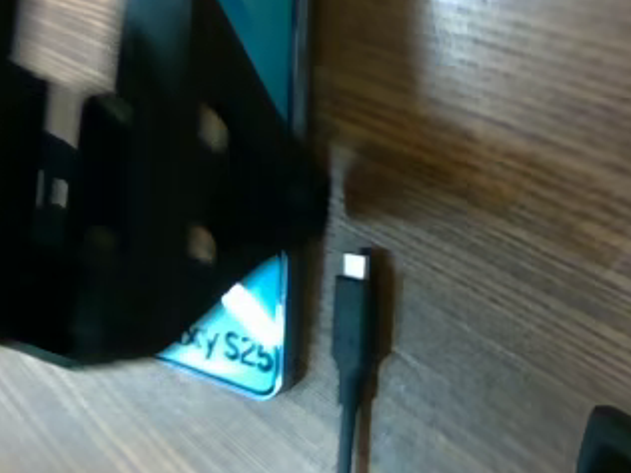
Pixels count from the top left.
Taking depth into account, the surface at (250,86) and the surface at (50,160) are 0.04 meters apart.
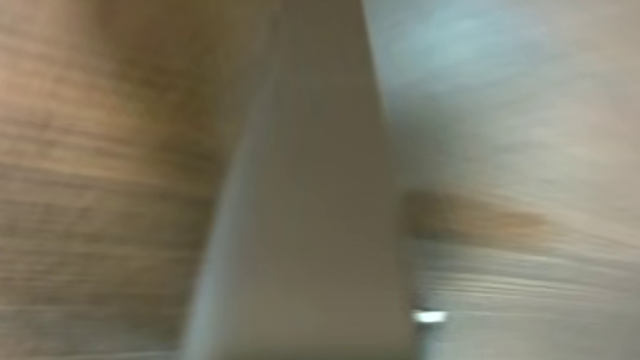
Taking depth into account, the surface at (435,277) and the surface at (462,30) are 0.08 meters apart.
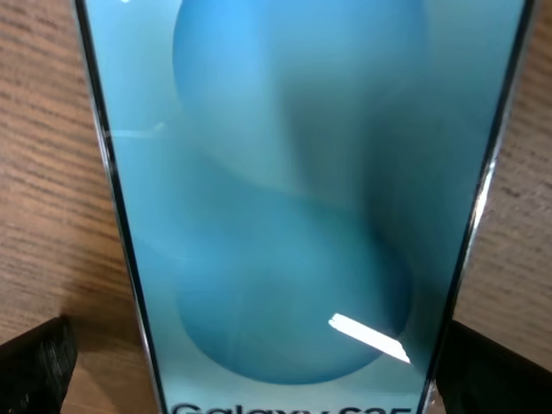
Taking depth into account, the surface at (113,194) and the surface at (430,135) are 0.06 meters apart.
